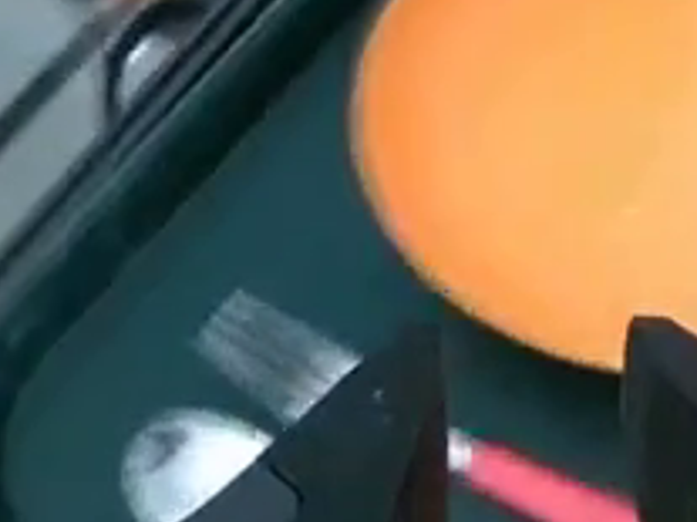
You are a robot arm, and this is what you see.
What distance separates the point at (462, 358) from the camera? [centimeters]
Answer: 35.1 cm.
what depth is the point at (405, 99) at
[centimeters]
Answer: 37.1 cm.
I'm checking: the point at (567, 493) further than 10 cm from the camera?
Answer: Yes.
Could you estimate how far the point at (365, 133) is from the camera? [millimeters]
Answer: 358 mm.
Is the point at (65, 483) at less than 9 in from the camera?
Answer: No.
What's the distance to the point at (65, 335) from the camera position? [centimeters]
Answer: 41.0 cm.
